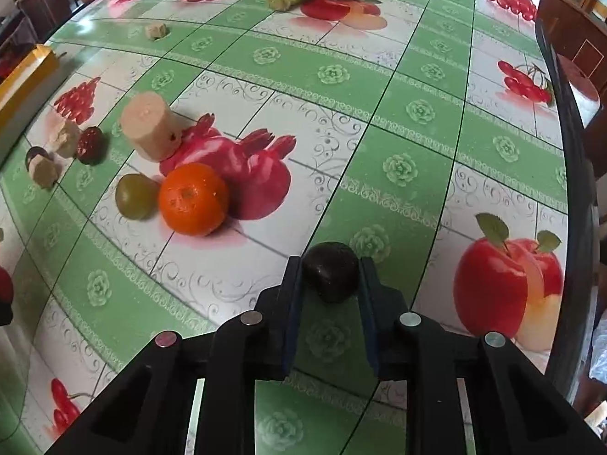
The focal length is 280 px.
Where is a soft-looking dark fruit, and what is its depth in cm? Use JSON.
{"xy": [330, 271], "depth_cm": 11.0}
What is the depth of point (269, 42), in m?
0.210
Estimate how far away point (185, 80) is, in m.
0.187
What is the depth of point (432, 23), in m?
0.241
